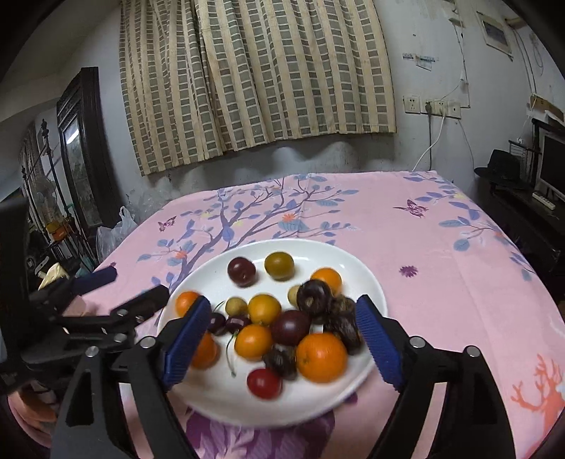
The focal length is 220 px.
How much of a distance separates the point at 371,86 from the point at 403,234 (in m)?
0.74

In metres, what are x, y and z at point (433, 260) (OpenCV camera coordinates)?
(0.212, 0.028, 0.256)

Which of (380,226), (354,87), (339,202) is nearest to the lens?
(380,226)

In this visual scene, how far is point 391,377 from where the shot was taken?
2.52 inches

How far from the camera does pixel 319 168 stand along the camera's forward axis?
1014 millimetres

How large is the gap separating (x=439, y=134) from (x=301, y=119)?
27.55 inches

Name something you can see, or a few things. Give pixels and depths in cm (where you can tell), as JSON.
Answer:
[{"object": "fruits", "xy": [283, 318], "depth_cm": 19.2}, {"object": "dark cabinet", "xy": [85, 148]}]

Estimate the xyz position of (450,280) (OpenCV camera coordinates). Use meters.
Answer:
(0.214, 0.052, 0.216)

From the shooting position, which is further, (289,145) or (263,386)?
(289,145)

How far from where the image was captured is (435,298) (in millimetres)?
206

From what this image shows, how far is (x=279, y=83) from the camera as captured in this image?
0.76 meters

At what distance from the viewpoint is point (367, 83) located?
26.77 inches

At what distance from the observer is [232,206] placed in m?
0.55

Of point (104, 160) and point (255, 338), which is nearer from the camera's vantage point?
point (255, 338)

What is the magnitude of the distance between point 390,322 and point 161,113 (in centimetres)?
131.4

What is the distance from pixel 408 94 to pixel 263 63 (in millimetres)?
688

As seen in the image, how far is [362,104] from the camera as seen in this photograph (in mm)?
732

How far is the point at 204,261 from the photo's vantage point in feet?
1.20
